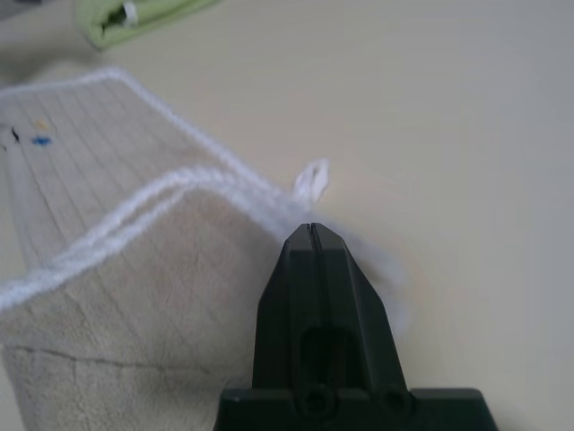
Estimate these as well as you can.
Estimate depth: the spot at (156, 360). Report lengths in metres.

0.144 m

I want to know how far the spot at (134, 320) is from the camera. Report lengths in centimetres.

15.6 cm

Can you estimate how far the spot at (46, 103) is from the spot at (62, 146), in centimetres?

6.7 cm

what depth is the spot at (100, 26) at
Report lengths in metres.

0.367 m

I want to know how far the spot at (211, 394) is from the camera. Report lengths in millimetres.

134 mm

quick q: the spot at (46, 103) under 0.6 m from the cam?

yes

